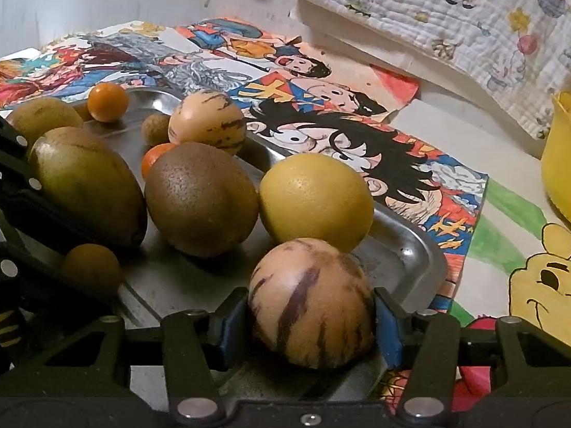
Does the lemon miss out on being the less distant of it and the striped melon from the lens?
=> yes
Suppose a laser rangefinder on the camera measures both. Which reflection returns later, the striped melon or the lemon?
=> the lemon
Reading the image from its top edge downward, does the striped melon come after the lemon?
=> yes
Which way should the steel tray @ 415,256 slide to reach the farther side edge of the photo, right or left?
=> left
